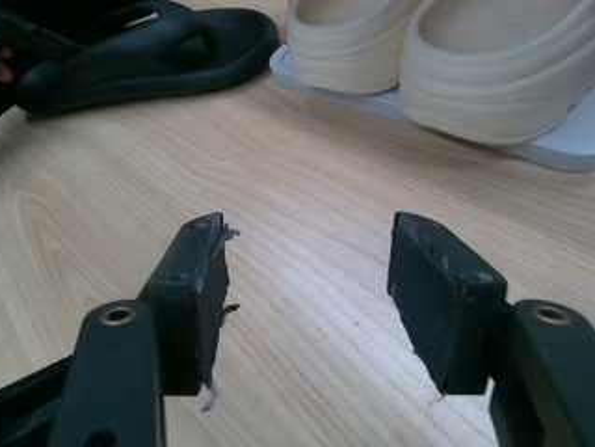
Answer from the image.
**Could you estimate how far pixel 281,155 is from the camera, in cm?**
27.5

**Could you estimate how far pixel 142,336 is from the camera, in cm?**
6.3

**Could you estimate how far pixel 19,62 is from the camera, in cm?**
36.1

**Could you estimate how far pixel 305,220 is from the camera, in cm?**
23.8

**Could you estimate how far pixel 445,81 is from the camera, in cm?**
19.4

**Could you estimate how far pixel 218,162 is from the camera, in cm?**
28.8

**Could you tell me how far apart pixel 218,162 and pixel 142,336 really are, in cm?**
23.5

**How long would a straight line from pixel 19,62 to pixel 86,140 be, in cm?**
10.3

